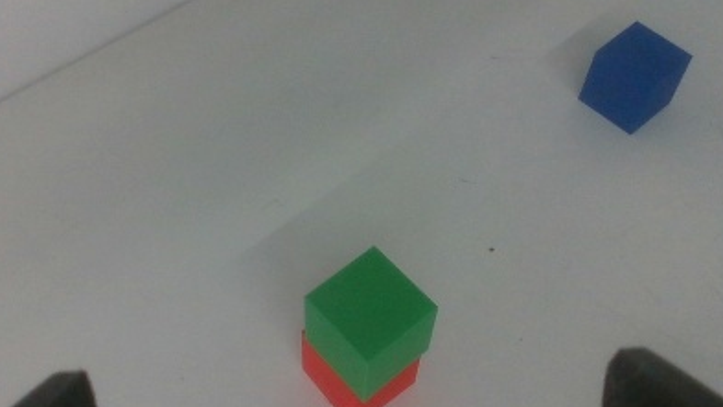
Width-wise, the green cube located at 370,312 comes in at 2.5 in.
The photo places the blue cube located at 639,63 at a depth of 24.2 in.
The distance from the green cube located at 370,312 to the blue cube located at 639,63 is 12.8 in.
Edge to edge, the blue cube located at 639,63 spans 2.7 in.
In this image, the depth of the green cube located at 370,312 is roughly 16.6 in.
